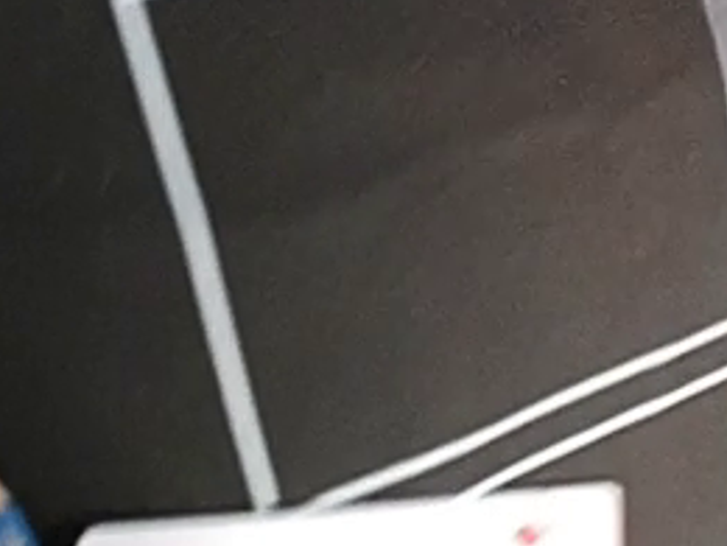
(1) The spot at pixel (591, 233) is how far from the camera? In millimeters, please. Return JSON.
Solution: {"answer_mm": 136}
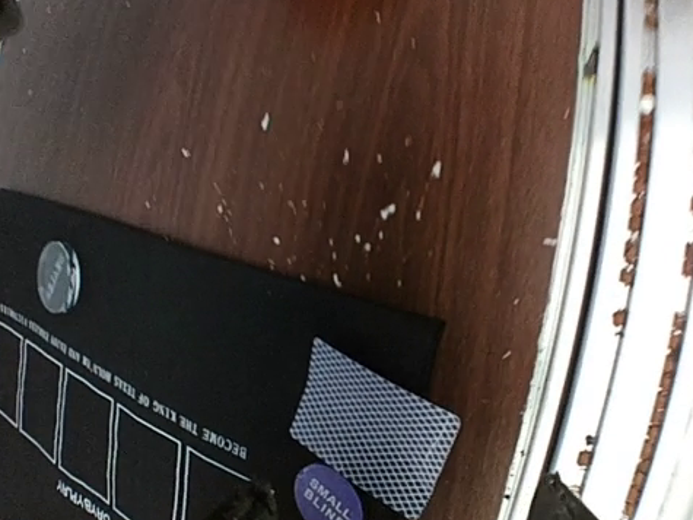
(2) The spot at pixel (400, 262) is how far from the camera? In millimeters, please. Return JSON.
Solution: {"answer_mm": 250}
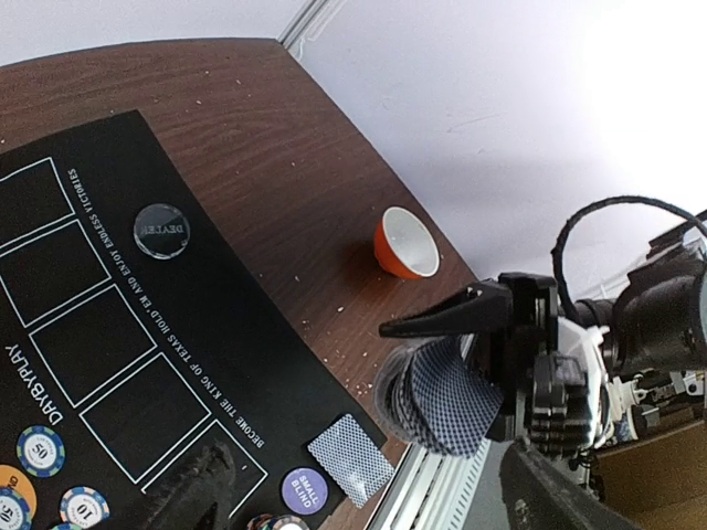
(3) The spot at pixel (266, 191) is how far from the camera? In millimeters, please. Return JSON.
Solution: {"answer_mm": 473}
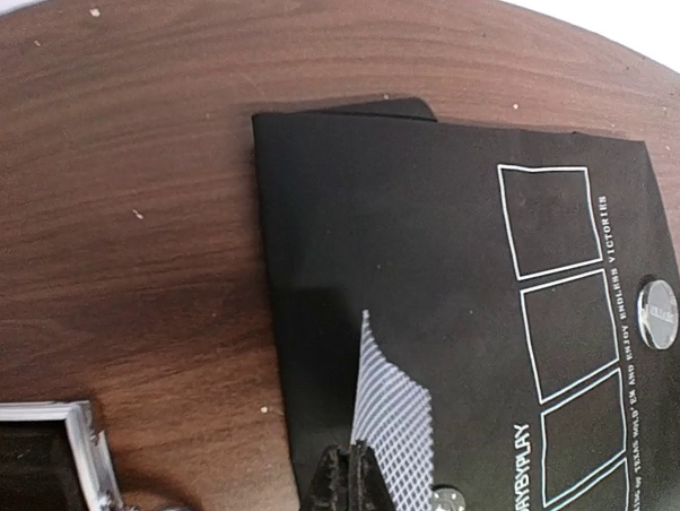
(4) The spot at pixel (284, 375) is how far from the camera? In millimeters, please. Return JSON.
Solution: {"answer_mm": 163}
